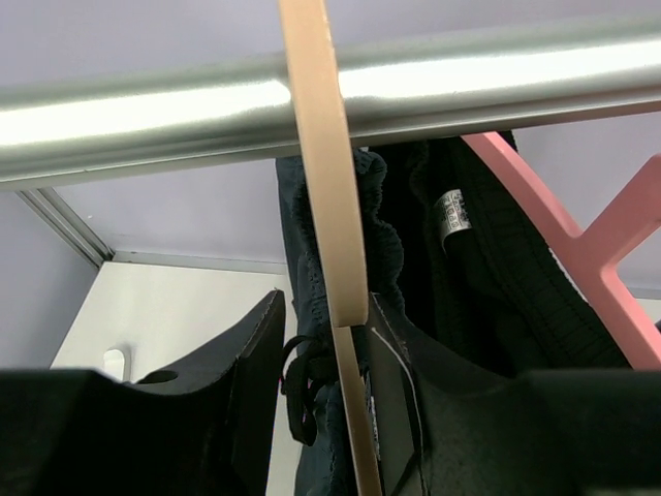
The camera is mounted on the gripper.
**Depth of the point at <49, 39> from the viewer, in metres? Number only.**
0.392

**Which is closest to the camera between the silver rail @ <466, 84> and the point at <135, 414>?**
point at <135, 414>

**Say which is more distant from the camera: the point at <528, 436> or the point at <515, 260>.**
point at <515, 260>

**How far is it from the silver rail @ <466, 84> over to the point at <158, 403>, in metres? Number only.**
0.082

